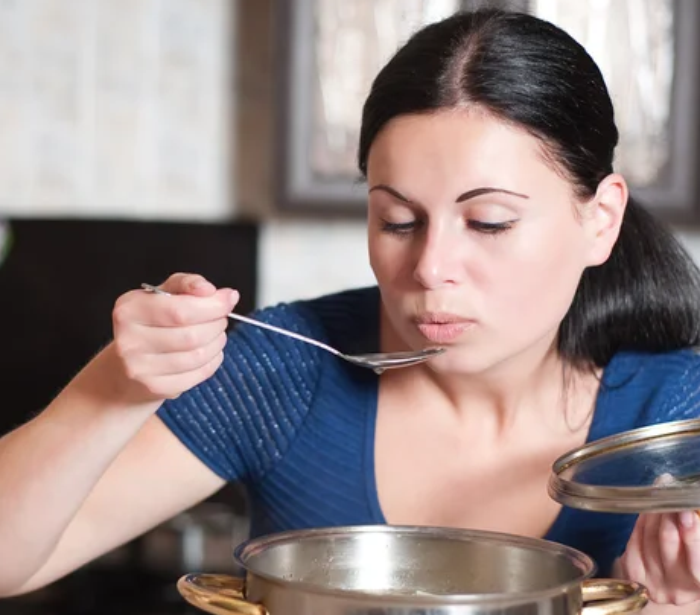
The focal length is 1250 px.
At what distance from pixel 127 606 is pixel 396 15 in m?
1.15

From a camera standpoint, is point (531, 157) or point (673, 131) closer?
point (531, 157)

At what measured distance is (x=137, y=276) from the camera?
2499 mm

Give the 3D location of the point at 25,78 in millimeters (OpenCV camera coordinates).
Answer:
(-646, -455, 2499)

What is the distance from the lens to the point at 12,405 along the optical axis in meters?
2.53

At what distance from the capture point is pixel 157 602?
2.20 meters

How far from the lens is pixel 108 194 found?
8.27ft

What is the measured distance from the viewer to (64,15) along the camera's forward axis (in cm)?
249

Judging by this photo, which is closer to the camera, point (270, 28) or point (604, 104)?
point (604, 104)

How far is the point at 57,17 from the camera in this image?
2487 millimetres

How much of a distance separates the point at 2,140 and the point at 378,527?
6.13 ft

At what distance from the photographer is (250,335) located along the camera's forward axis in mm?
1267

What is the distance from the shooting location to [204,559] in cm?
226

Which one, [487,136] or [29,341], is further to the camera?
[29,341]

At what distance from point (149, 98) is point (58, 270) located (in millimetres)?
389

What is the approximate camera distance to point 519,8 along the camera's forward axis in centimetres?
215

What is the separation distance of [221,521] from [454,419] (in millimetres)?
1090

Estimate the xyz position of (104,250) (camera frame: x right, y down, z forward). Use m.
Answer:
(-0.49, -0.11, 2.51)

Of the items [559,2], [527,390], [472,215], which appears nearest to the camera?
[472,215]

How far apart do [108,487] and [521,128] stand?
19.7 inches

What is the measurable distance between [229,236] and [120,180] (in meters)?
0.25

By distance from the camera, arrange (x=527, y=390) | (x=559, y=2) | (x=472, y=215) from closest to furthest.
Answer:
(x=472, y=215)
(x=527, y=390)
(x=559, y=2)

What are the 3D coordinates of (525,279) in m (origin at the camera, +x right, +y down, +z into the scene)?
(0.15, -0.02, 1.09)
